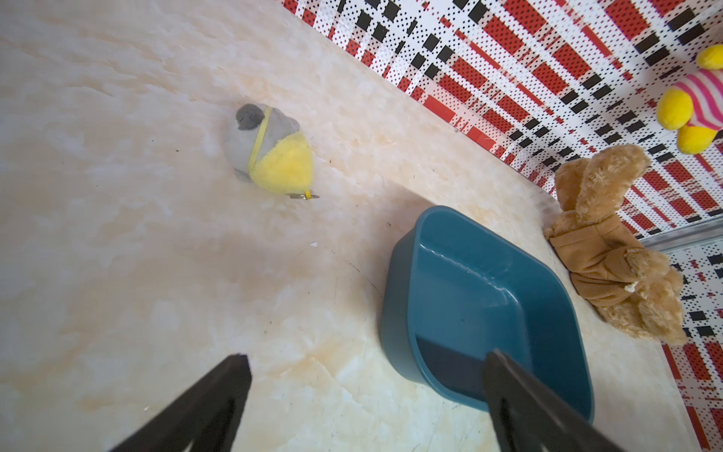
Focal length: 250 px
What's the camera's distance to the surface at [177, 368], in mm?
I'd say 169 millimetres.
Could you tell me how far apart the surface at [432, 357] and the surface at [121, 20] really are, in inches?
Close to 17.3 inches.
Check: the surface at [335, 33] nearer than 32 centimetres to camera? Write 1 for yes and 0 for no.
0
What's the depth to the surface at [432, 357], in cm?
The camera is 26.4 centimetres from the surface at [432, 357].
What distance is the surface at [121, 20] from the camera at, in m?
Around 0.246 metres.
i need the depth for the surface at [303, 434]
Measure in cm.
Maybe 18.9 centimetres.
